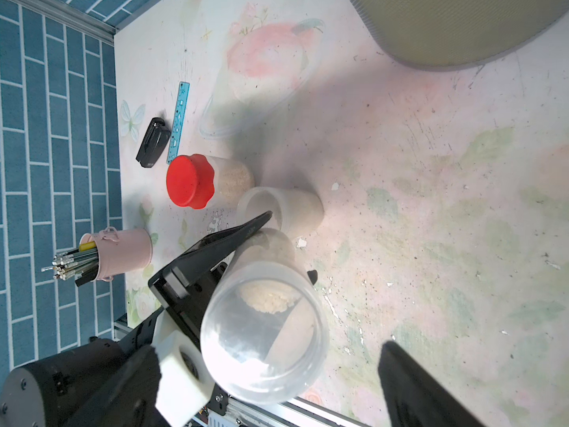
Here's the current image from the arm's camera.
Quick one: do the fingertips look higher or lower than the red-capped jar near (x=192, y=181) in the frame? lower
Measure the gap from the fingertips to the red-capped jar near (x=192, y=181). 0.281 m
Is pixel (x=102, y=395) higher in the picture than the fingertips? no
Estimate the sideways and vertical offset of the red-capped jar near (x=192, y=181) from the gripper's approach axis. left by 0.094 m; down by 0.045 m
